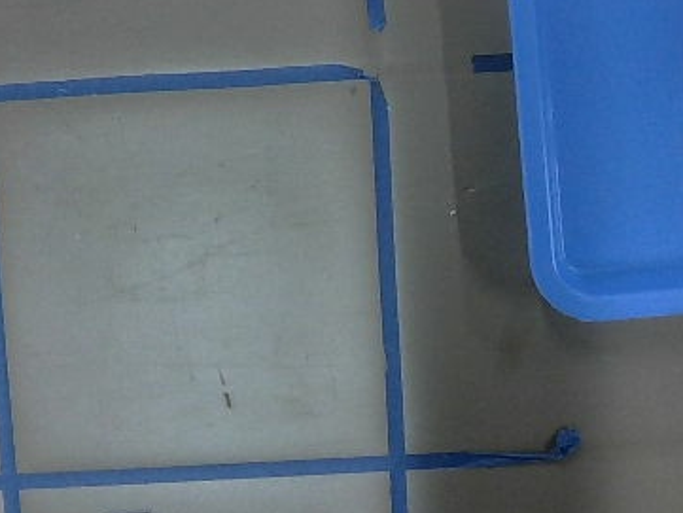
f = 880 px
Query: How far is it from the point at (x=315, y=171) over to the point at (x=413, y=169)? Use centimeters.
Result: Just about 5.9 cm.
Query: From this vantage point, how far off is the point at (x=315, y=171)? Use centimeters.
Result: 52.6 cm or so.
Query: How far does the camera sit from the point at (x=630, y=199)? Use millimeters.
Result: Around 519 mm.
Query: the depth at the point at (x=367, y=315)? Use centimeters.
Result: Close to 53.8 cm.
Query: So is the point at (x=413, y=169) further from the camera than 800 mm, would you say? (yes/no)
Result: no
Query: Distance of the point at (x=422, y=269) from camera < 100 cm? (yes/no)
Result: yes
